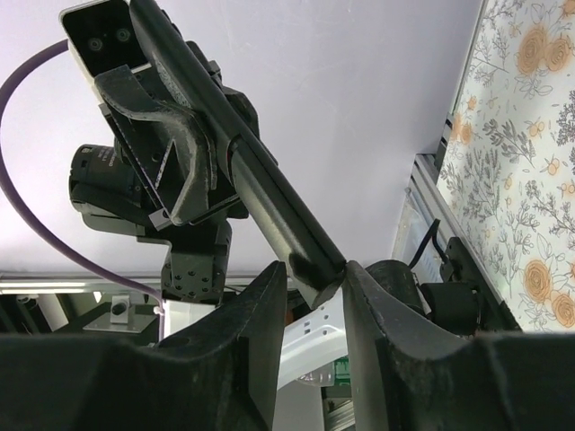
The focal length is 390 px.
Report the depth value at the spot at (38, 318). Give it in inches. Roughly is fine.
122 inches
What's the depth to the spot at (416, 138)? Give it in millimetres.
653 millimetres
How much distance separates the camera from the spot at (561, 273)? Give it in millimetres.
311 millimetres
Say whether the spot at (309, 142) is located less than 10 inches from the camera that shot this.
No
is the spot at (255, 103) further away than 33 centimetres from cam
Yes
